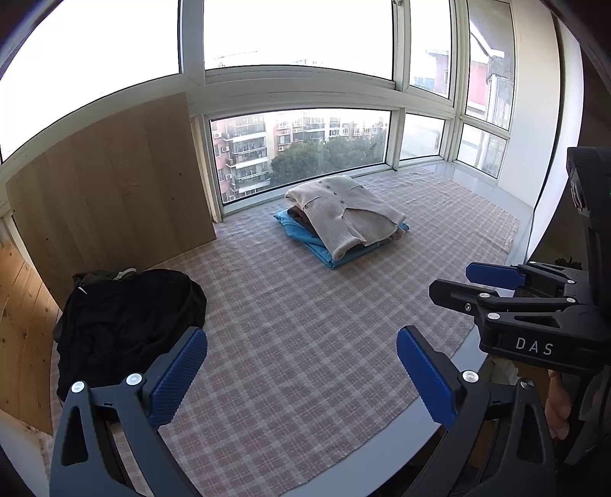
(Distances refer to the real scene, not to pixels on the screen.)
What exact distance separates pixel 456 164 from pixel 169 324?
185.4 cm

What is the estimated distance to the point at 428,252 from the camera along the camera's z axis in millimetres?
579

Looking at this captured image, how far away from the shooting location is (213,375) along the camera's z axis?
13.37 inches

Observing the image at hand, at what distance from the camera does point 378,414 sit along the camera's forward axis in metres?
0.288

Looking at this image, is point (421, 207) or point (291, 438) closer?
point (291, 438)

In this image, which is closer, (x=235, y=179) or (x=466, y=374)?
(x=466, y=374)

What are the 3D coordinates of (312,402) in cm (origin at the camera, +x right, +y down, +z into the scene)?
(1.7, 21.5, 31.0)

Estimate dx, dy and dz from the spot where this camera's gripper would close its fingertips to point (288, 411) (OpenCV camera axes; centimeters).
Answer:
(-1.9, 19.1, 16.9)

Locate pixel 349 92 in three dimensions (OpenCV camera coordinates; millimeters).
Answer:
(172, -597, 676)

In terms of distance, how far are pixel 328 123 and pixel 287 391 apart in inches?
34.16

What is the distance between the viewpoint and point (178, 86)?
398 mm

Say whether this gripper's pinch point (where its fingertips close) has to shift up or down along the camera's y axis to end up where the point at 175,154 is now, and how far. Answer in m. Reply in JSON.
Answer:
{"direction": "up", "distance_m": 0.284}

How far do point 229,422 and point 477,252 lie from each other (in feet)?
2.516

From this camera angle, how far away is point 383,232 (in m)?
0.562

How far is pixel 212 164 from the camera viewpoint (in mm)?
596

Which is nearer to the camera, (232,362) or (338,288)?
(232,362)

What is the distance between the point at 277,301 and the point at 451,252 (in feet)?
1.654

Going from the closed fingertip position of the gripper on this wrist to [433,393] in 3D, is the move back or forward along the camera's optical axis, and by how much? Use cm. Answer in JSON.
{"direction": "back", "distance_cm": 5.9}

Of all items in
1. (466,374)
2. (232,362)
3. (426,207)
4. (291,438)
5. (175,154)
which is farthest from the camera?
(426,207)

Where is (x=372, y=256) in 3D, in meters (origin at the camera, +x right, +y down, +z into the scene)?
(0.178, -0.008, 0.565)

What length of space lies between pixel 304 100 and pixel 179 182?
44.9cm

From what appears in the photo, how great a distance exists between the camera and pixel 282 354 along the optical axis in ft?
1.233

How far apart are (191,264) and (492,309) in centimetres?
58.9

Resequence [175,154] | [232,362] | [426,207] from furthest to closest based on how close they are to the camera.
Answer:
[426,207] > [175,154] > [232,362]

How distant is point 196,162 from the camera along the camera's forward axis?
0.506 m

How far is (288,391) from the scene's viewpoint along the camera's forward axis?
32.5cm

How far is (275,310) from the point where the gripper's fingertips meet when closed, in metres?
0.325
